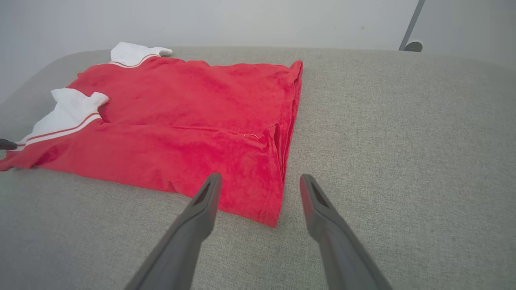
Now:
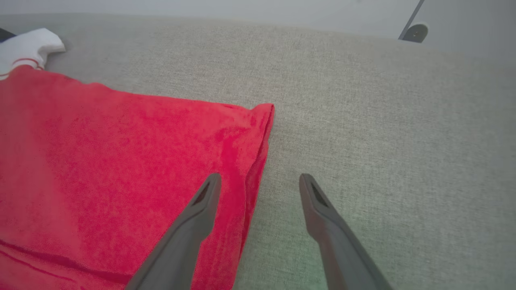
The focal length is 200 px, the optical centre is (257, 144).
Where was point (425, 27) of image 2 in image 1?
[420, 44]
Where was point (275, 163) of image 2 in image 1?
[313, 119]
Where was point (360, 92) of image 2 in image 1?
[365, 80]
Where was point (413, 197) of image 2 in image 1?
[404, 133]
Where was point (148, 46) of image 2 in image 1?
[219, 63]
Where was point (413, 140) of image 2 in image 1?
[403, 104]
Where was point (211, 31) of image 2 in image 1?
[260, 52]
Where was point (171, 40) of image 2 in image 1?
[234, 58]
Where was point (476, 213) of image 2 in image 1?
[449, 141]
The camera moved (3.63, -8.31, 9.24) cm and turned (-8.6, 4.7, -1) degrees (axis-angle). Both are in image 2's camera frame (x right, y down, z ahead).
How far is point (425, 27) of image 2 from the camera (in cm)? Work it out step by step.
Same point in image 1: (420, 44)
Lens distortion: too large to triangulate
Depth by eye ≈ 38.8 cm
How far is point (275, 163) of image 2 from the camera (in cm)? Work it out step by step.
Same point in image 1: (313, 119)
Lens distortion: small
Corrected for the turn = (313, 119) rotated by (8.6, -4.7, 1) degrees = (298, 89)
Disparity in y = 89 − 163 = -74 px
Pixels from centre = 89 − 144 = -55 px
Depth = (focal length × move down − pixels from centre × move ahead) ÷ disparity = (200 × (-8.31) − (-55) × 9.24) ÷ (-74) = (-1662 − (-508.2)) ÷ (-74) = -1153.8 ÷ (-74) = 15.6 cm
